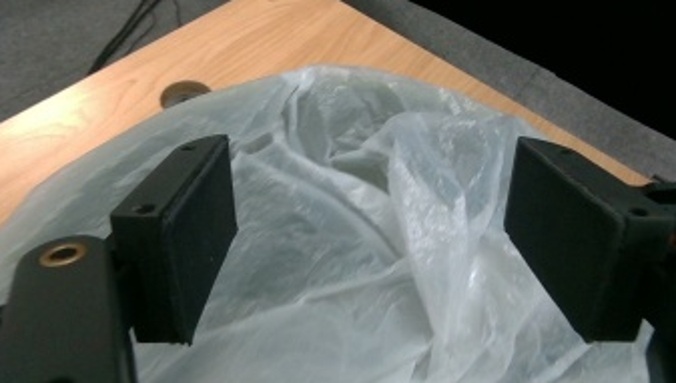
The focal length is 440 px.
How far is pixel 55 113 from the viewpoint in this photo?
38.3cm

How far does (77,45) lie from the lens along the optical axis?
127.9 cm

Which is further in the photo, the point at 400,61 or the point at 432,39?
the point at 432,39

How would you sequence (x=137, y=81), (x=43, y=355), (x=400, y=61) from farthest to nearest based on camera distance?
(x=400, y=61), (x=137, y=81), (x=43, y=355)

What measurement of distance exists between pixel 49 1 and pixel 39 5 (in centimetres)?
3.3

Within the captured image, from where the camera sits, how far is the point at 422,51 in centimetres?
50.8

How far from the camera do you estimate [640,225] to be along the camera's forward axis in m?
0.072

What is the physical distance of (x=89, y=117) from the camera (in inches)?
15.19

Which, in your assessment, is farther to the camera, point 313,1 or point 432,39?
point 432,39

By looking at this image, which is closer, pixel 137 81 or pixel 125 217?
pixel 125 217

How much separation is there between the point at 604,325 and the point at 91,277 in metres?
0.088

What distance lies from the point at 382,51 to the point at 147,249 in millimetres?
466

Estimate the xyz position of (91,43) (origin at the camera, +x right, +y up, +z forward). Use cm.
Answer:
(-73.5, 44.3, 129.2)

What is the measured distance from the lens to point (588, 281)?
0.266 feet

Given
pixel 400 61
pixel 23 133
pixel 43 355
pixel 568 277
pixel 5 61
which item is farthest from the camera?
pixel 5 61

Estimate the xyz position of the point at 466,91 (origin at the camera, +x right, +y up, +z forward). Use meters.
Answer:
(0.144, 0.113, 0.481)

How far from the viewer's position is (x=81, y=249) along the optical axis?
7.4cm

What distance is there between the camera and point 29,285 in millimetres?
66

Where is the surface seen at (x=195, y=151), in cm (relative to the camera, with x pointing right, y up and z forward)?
(-3.2, 0.9, 9.8)

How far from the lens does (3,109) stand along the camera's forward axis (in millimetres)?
1117

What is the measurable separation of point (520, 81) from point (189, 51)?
1.151 metres

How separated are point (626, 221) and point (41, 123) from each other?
43.3 cm
